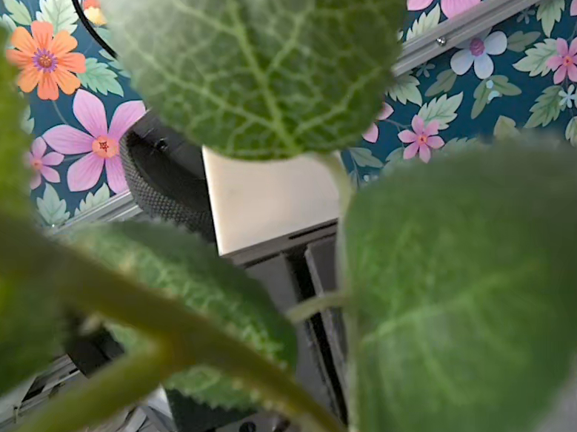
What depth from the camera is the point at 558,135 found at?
2.316 feet

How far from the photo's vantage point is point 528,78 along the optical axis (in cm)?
66.6

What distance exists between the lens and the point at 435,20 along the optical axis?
633 mm

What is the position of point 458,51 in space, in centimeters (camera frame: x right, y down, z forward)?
(23.8, -21.5, 64.9)

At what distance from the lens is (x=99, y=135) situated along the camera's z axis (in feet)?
2.30

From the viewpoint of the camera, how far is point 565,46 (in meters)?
0.64

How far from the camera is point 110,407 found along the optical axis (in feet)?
0.20

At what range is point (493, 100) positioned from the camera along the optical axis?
68.1 cm

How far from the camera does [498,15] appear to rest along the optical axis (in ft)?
2.01

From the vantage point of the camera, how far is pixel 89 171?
2.375ft
